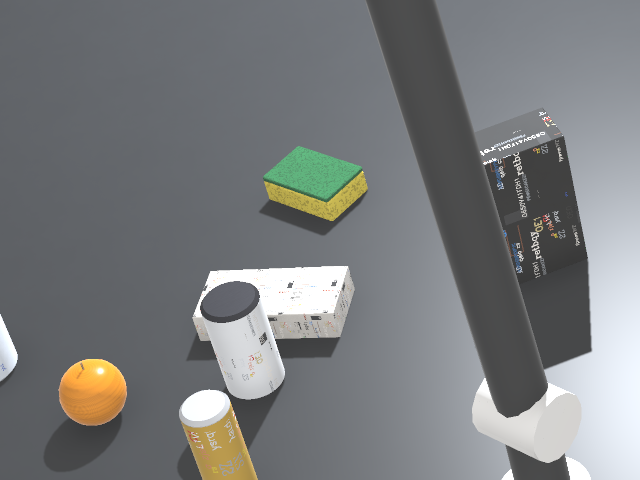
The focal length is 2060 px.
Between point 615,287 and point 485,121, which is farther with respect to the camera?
point 485,121

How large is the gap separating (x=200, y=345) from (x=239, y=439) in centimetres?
28.7

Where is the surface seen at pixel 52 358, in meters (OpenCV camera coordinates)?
(-0.310, 0.137, 2.389)

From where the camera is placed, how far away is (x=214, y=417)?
6.692 ft

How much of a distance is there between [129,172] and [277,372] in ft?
1.67

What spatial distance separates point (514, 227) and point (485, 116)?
0.34 metres

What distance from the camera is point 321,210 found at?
97.16 inches

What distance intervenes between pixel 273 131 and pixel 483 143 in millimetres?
486

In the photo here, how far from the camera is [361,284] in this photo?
2364 millimetres

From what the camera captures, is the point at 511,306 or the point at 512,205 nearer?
the point at 511,306

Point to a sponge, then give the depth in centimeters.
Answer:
(315, 183), 247.7 centimeters

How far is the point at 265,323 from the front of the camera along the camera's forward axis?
2.21 metres

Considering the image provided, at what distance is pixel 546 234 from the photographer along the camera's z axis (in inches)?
89.36

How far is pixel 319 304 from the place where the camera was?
2294 mm

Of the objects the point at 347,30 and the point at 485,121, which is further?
the point at 347,30

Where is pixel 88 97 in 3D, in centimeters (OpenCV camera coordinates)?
(-31.7, -19.5, 281.7)

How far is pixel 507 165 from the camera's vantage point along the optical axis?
220.3 cm

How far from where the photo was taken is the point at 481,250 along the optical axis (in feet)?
5.82
